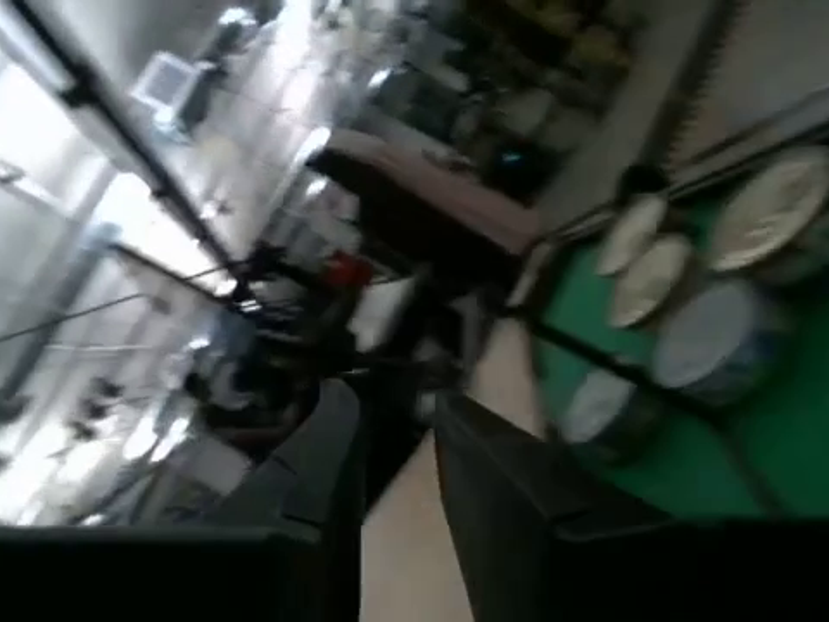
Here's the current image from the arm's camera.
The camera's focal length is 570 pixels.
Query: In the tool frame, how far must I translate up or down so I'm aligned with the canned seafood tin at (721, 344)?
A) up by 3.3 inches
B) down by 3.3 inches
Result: B
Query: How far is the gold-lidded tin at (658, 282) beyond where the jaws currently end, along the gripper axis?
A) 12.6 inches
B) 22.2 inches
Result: A
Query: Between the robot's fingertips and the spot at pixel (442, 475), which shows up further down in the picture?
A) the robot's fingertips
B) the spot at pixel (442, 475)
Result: B
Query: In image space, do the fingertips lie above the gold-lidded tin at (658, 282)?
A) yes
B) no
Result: B
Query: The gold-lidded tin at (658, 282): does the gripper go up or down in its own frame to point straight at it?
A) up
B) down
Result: B
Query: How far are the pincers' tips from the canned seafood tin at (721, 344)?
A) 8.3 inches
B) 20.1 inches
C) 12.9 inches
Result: C
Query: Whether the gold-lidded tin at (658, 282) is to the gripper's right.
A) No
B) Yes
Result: B
